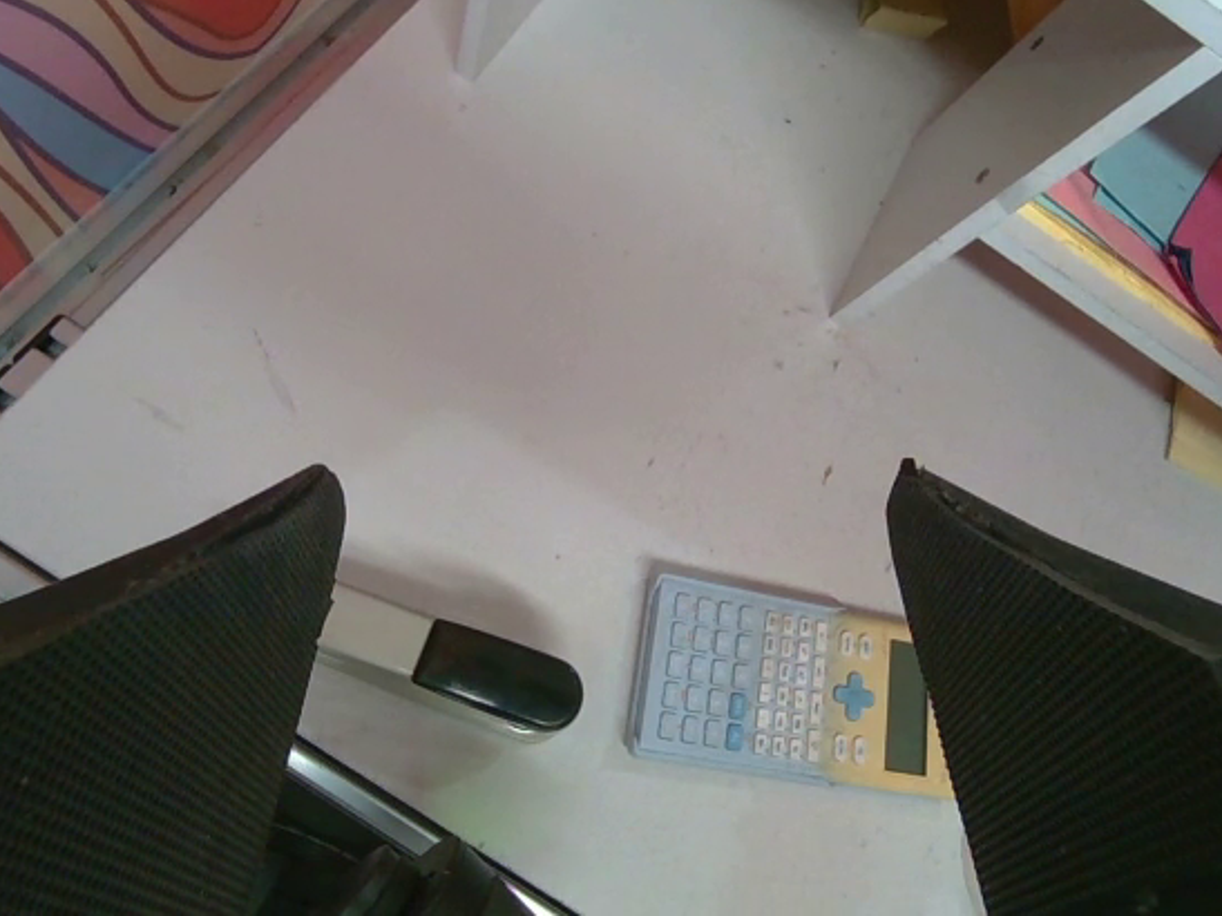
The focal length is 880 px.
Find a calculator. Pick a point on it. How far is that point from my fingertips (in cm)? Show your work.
Where the fingertips would meet: pixel (613, 484), depth: about 14.9 cm
Calculator: pixel (765, 682), depth: about 40.0 cm
Forward = object depth - fingertip depth = 40.0 - 14.9 = 25.1 cm
Right of the fingertips: about 6.6 cm
Down from the fingertips: about 12.1 cm
Distance = sqrt(forward^2 + right^2 + down^2) = sqrt(25.1^2 + 6.6^2 + 12.1^2) = 28.6 cm
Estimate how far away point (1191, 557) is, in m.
0.516
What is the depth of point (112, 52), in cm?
38.8
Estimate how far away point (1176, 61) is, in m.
0.289
